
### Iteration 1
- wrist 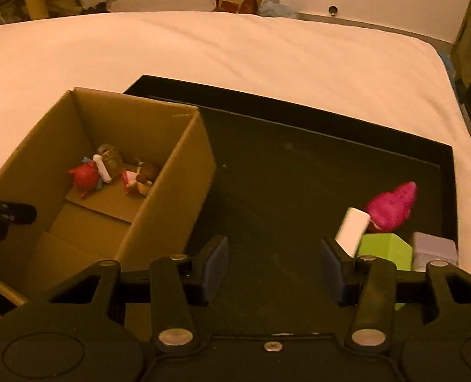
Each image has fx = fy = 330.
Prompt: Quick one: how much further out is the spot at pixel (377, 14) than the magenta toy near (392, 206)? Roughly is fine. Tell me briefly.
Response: 103 cm more distance.

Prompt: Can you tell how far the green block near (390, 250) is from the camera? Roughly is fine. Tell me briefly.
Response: Depth: 24 cm.

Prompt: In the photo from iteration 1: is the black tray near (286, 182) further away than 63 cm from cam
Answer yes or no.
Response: no

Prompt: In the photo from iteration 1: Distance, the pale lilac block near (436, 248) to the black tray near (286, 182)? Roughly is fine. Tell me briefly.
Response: Roughly 17 cm in a straight line.


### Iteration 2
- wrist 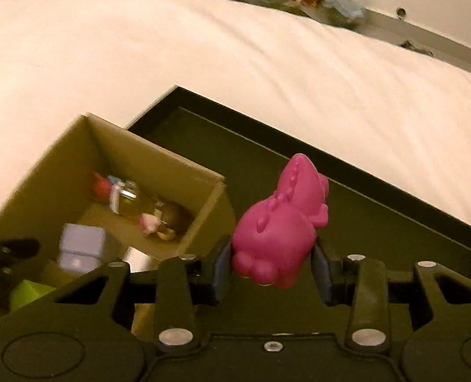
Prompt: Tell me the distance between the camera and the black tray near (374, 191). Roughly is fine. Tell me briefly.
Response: Approximately 33 cm.

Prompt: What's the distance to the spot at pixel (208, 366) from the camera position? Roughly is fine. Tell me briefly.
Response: Its depth is about 5 cm.

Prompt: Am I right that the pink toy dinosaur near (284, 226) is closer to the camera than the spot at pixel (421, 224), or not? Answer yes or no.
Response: yes

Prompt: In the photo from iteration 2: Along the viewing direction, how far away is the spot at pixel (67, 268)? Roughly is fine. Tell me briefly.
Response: Depth: 26 cm.

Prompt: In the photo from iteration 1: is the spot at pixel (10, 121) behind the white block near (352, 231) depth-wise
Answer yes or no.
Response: yes

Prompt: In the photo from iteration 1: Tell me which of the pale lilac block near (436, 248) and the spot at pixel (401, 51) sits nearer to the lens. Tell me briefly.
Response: The closer one is the pale lilac block near (436, 248).

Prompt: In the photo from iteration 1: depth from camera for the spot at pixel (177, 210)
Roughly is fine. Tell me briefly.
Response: Looks like 25 cm.

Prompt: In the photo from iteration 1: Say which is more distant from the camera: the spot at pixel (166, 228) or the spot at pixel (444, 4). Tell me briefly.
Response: Probably the spot at pixel (444, 4).

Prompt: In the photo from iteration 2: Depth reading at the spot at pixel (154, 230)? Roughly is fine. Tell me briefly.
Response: Estimated at 29 cm.

